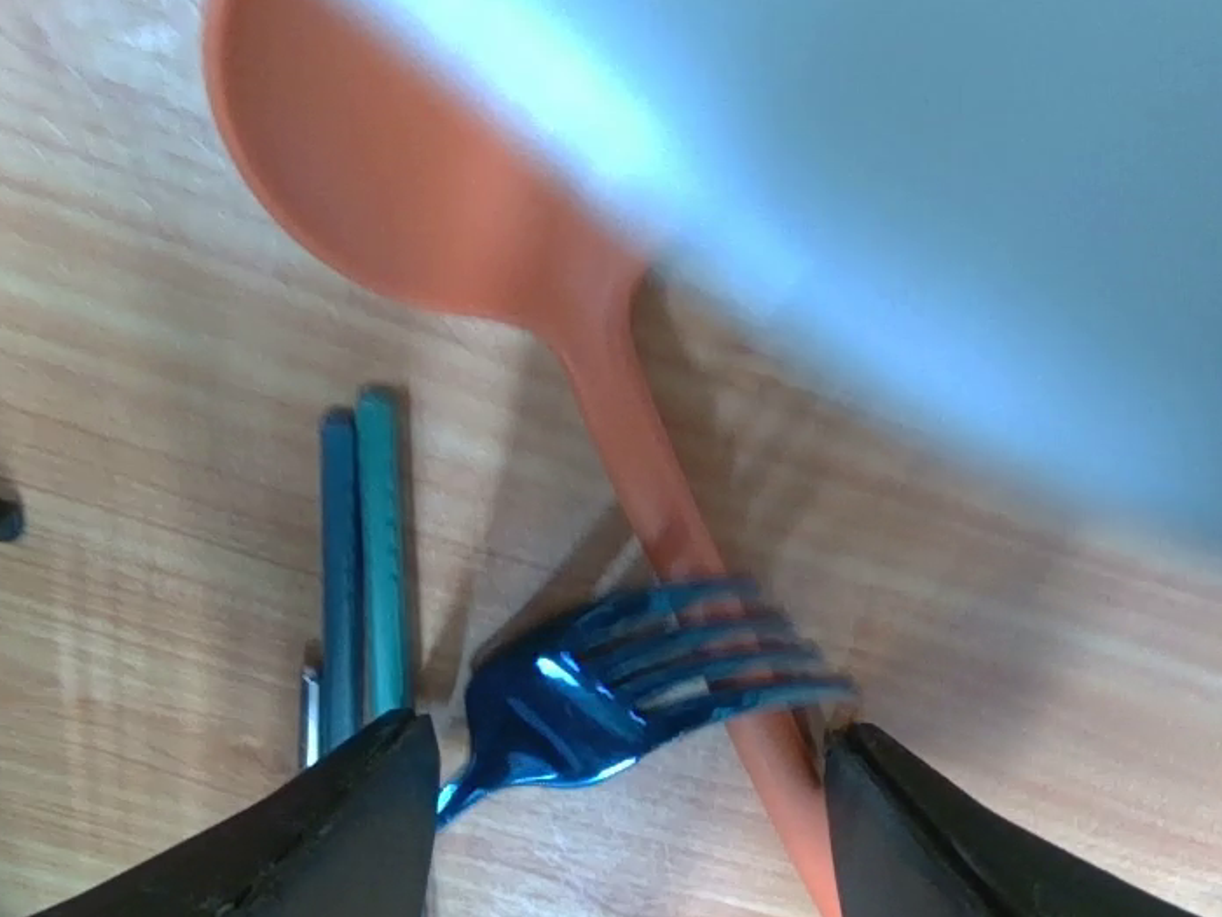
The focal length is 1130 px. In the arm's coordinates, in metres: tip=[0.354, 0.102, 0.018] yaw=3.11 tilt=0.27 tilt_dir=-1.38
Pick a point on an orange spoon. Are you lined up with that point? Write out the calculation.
Orange spoon: at (391, 179)
Where the gripper would land: (625, 735)
Gap right in the picture: about -0.021 m
Gap up in the picture: about 0.071 m
Picture right, in the arm's axes = (cos(yaw), sin(yaw)) = (cos(3.11), sin(3.11)) = (-1.000, 0.032)
Picture up, in the arm's axes = (-sin(yaw), cos(yaw)) = (-0.032, -1.000)
Move = gap right * picture right + gap up * picture up = -0.021 * (-1.000, 0.032) + 0.071 * (-0.032, -1.000) = (0.019, -0.072) m
Goal = tip + move = (0.354, 0.102) + (0.019, -0.072) = (0.373, 0.030) m
Distance to move = sqrt(0.019^2 + (-0.072)^2) = 0.074 m
Lined up (within 0.02 m)? 0.074 >= 0.02, so no
